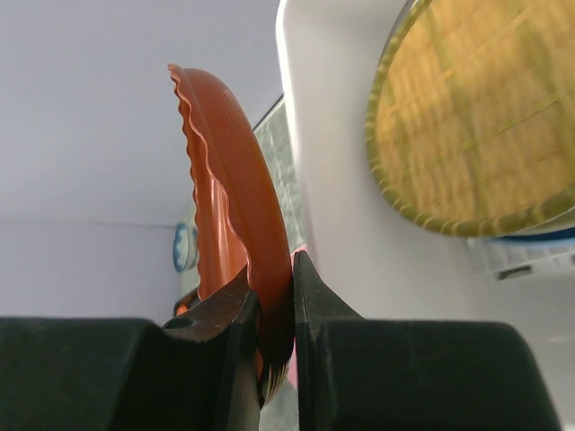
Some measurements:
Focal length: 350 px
Can you tell how far point <490, 315> is from the camera?
Options: 0.510 m | 0.289 m
Answer: 0.289 m
Which one is closer to the lens, point <3, 299> or point <517, 57>, in this image?
Options: point <517, 57> | point <3, 299>
Answer: point <517, 57>
Check whether point <170, 133> lies at a greater depth than point <279, 241>.
Options: No | Yes
Answer: Yes
